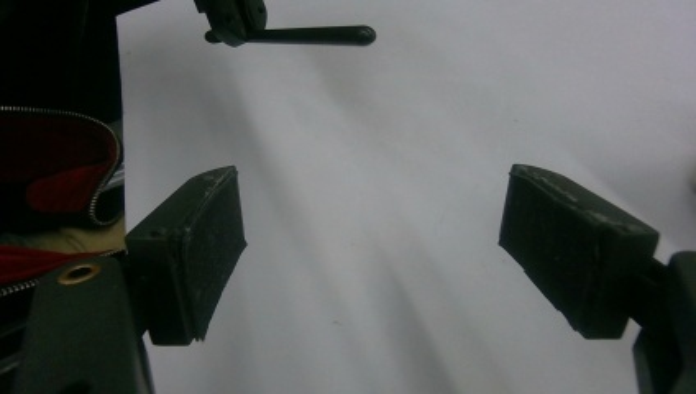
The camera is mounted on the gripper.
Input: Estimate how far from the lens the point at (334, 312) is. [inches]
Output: 6.8
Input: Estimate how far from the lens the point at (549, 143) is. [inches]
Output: 8.6
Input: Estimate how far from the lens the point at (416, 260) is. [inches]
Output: 7.3
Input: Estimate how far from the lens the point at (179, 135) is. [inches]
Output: 10.7
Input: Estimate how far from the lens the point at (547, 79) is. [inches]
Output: 10.0
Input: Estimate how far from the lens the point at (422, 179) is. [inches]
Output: 8.5
